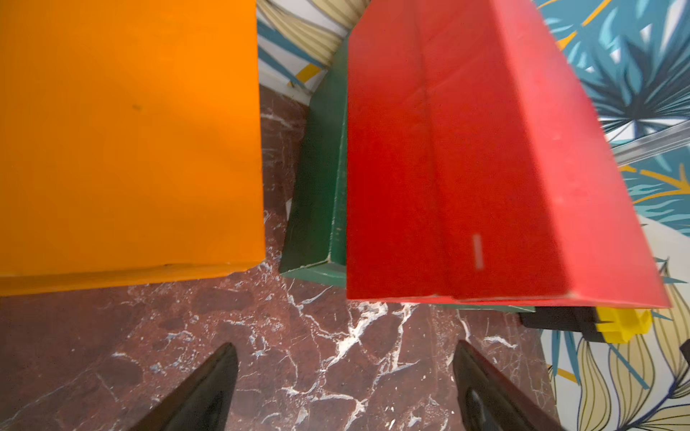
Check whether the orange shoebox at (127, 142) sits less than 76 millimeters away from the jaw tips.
No
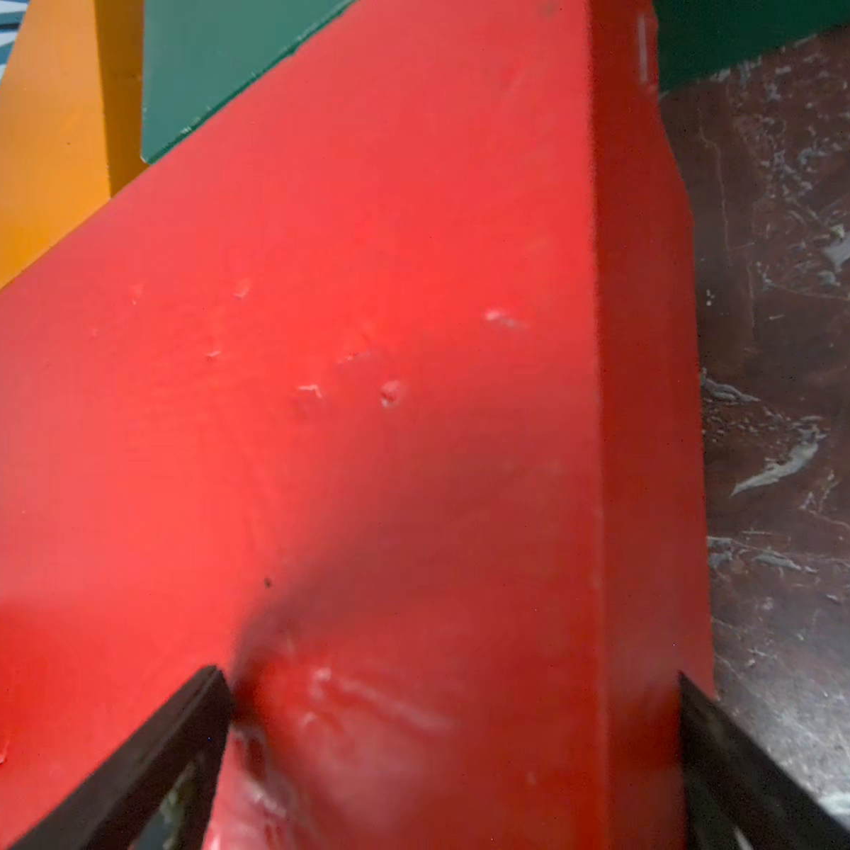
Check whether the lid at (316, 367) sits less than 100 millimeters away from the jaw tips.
Yes
